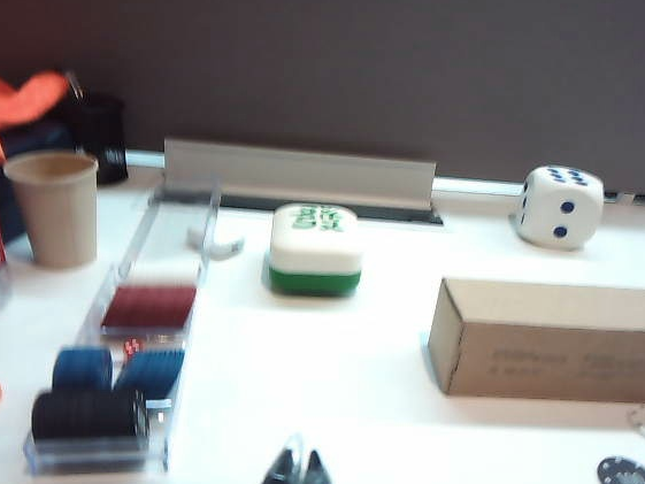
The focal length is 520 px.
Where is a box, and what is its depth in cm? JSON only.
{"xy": [506, 338], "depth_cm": 36.3}
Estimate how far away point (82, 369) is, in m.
0.312
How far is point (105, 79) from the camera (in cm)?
67.8
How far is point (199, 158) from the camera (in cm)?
69.9
